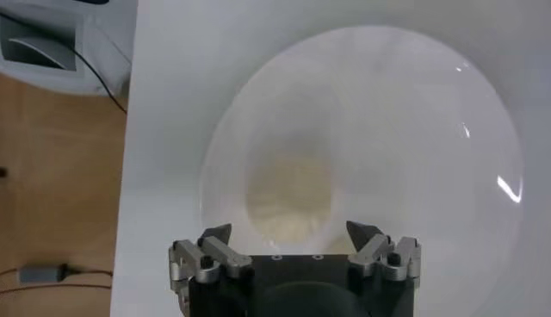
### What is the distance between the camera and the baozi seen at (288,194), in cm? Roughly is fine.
27 centimetres.

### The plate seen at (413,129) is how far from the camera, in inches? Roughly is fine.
11 inches.

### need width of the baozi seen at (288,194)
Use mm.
81 millimetres.

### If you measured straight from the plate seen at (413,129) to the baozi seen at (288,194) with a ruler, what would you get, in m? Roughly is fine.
0.14 metres.

